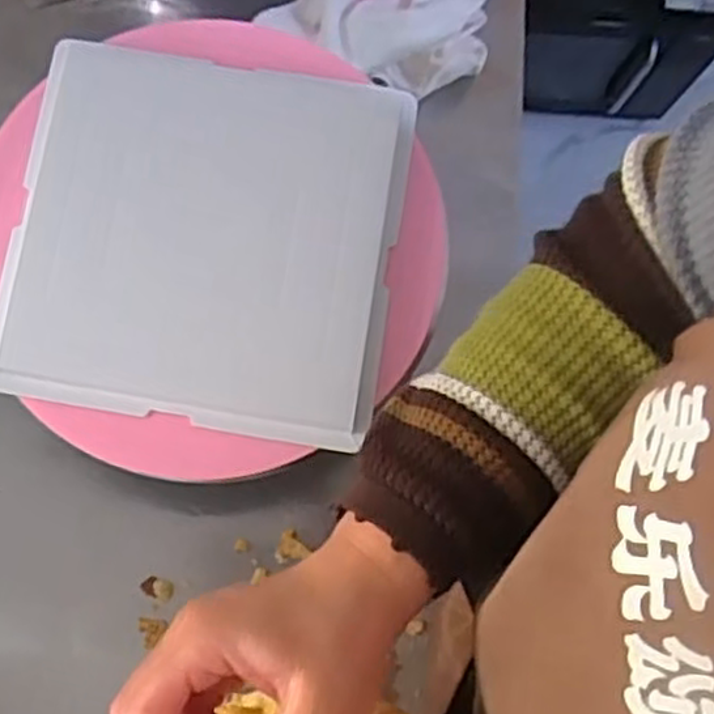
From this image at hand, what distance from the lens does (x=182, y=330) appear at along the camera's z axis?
519 mm

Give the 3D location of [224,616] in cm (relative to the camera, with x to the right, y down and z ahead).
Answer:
(-5.4, 10.3, 33.1)

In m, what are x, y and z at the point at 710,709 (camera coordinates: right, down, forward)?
(0.106, 0.110, 0.285)

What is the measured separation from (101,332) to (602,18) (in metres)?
1.04

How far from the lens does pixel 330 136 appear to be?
0.55m

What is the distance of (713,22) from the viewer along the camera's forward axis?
130.4cm

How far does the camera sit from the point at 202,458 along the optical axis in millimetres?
503

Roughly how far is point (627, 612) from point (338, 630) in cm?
10.2

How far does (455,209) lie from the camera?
27.04 inches

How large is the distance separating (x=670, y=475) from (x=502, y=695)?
0.11 meters

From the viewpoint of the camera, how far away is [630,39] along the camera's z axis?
1358 mm

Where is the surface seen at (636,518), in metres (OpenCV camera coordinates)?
(0.087, 0.054, 0.300)

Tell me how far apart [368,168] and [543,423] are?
237mm

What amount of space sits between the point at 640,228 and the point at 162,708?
0.27 m

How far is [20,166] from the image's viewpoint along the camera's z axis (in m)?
0.53

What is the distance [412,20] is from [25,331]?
36.6cm

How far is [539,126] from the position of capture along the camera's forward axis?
1502 mm

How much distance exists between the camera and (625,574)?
0.991 ft
